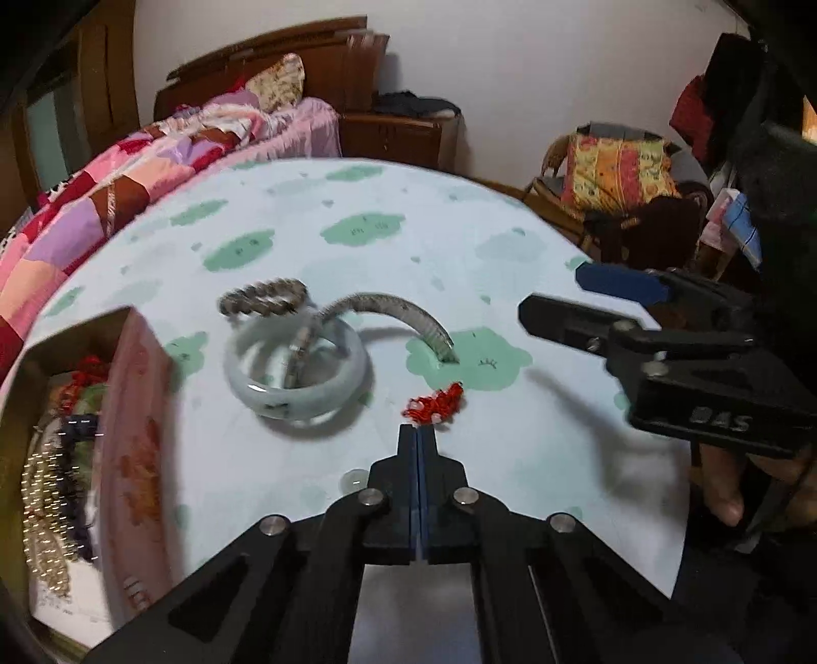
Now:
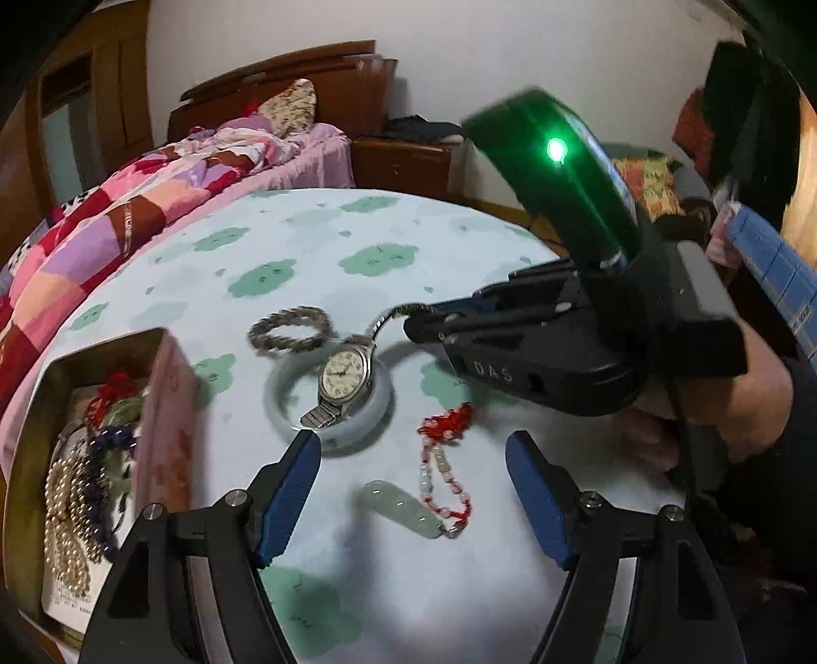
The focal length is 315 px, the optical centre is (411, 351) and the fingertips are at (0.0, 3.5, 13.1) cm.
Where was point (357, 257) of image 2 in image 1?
[339, 227]
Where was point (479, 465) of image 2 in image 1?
[472, 454]
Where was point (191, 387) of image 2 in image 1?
[161, 369]
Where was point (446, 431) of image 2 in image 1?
[434, 414]
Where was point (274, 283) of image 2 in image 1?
[251, 255]
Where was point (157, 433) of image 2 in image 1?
[122, 421]
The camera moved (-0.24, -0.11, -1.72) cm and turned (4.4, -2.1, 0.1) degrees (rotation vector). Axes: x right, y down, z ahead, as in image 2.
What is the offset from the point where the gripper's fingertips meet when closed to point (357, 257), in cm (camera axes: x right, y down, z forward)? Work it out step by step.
Same point in image 1: (339, 227)
Lens distortion: small
Corrected for the turn = (339, 227) rotated by (-4.4, 2.1, -0.1) degrees = (353, 255)
Shift in x = 353 − 357 = -4 px, too small to triangulate
Depth by eye ≈ 27.4 cm
Right of the camera ≈ -5.0 cm
Down from the camera ≈ -8.6 cm
Offset = (right, down, depth) − fingertips = (-5.0, -8.6, 27.4) − (0.0, 3.5, 13.1) = (-5.0, -12.1, 14.3) cm
If I closed now, would that point be between the fingertips? no
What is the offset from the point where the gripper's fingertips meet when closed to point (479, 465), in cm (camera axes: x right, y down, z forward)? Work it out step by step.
Same point in image 1: (472, 454)
Lens distortion: too large to triangulate
Depth by eye ≈ 15.1 cm
Right of the camera ≈ 3.5 cm
Down from the camera ≈ 5.8 cm
Offset = (right, down, depth) − fingertips = (3.5, 5.8, 15.1) − (0.0, 3.5, 13.1) = (3.5, 2.3, 2.0) cm
If I closed now, would that point be between the fingertips? no
